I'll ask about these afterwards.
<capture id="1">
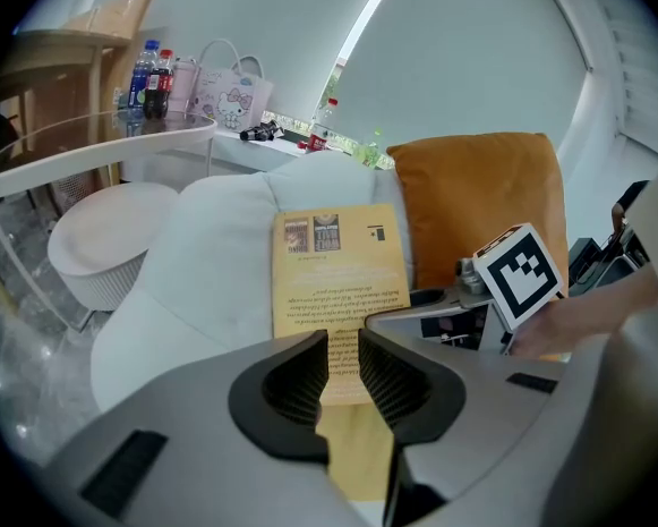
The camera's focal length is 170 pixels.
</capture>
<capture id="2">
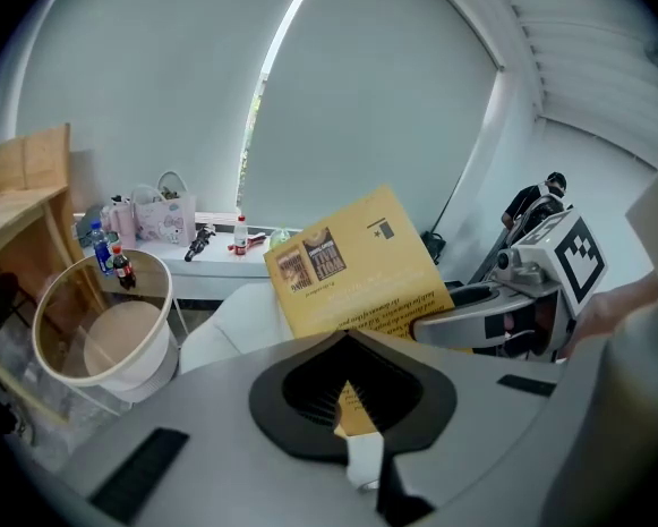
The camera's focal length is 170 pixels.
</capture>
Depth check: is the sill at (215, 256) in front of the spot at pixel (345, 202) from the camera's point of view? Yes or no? Yes.
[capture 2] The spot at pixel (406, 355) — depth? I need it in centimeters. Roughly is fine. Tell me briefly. The depth is 7 centimetres.
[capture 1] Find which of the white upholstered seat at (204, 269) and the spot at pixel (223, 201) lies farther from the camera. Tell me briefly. The spot at pixel (223, 201), I'd say.
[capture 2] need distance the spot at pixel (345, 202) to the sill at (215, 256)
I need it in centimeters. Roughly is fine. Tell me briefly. Close to 81 centimetres.
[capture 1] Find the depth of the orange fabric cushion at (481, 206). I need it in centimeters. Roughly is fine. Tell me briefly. Maybe 20 centimetres.
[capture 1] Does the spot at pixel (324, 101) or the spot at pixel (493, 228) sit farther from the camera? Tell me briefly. It's the spot at pixel (324, 101).
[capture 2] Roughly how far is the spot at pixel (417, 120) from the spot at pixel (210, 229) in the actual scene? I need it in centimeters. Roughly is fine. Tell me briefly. approx 143 centimetres
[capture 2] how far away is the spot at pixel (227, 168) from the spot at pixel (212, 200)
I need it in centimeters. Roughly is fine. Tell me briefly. roughly 20 centimetres
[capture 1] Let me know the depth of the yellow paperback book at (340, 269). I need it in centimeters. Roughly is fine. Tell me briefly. Its depth is about 20 centimetres.
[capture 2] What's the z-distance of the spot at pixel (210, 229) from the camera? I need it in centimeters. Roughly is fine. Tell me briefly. Roughly 83 centimetres from the viewpoint.
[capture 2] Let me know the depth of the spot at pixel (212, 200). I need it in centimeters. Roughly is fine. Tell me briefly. The camera is 85 centimetres from the spot at pixel (212, 200).
